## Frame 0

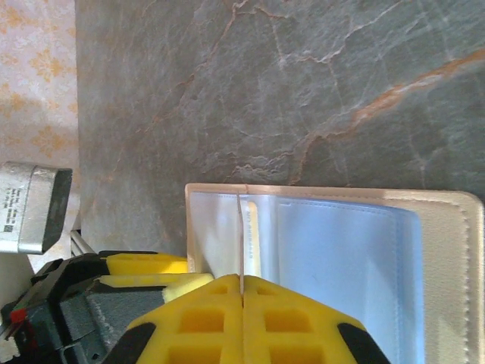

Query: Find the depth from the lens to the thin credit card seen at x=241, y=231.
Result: The thin credit card seen at x=241, y=231 sits about 15.4 centimeters away.
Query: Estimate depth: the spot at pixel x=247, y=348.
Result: Somewhere near 5.6 centimeters.
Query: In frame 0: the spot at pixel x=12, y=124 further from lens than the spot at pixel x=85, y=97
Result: yes
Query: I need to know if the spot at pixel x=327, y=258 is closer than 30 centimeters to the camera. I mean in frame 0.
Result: yes
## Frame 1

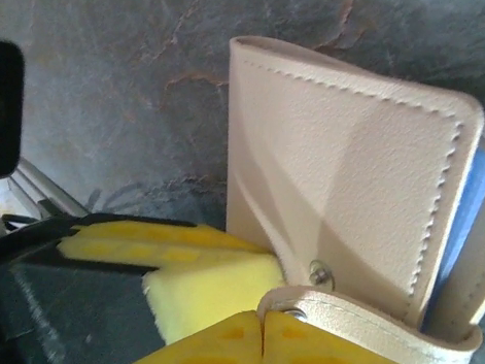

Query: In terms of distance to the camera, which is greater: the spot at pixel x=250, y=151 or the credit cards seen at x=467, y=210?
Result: The spot at pixel x=250, y=151, by depth.
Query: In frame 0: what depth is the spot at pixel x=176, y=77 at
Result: I'd say 22.3 centimeters.
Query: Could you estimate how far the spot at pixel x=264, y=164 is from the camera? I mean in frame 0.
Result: Maybe 15.5 centimeters.
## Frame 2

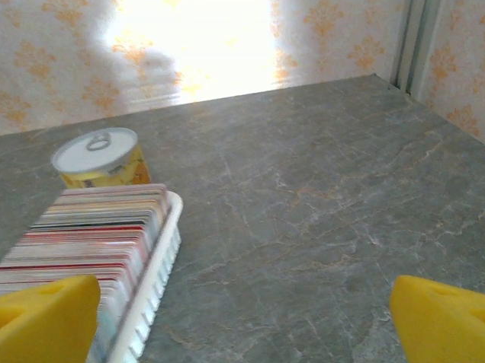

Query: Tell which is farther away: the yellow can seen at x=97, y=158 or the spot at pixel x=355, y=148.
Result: Farther: the spot at pixel x=355, y=148
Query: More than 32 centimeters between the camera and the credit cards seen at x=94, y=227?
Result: no
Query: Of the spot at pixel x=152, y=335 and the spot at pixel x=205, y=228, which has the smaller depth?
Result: That would be the spot at pixel x=152, y=335.
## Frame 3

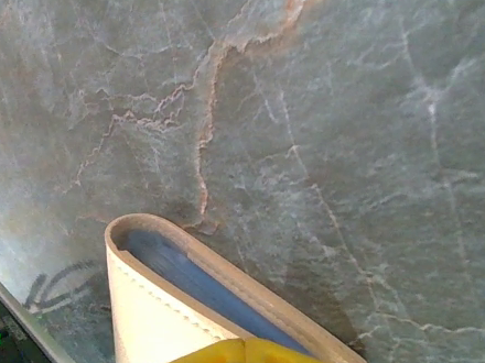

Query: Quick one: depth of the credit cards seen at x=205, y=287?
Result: 10.8 centimeters, roughly.
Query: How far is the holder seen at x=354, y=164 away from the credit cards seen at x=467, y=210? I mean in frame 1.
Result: 2.3 centimeters or so.
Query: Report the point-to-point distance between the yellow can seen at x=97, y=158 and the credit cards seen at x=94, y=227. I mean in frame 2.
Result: That's roughly 8.5 centimeters.
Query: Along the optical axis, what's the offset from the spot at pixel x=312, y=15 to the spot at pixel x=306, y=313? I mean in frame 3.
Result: by 2.0 centimeters
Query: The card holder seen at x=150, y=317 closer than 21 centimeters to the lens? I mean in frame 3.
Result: yes
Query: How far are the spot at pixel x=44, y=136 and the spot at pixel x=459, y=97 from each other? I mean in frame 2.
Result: My estimate is 60.3 centimeters.
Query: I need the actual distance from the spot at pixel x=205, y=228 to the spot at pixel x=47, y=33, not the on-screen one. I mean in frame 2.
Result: It comes to 37.7 centimeters.
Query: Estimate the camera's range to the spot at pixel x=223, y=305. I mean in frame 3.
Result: I'd say 10.3 centimeters.
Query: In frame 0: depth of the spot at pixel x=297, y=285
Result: Somewhere near 13.3 centimeters.
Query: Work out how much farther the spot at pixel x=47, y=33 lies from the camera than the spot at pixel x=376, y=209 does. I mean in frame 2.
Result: 15.7 centimeters more distance.
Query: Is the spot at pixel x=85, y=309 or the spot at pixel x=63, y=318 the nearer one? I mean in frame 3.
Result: Going with the spot at pixel x=85, y=309.
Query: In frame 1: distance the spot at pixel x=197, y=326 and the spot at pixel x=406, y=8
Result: It's about 8.8 centimeters.
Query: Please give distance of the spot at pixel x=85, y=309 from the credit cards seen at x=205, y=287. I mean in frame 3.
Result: I get 12.7 centimeters.
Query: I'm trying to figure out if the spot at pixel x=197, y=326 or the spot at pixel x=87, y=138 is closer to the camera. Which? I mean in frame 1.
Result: Pretty sure it's the spot at pixel x=197, y=326.
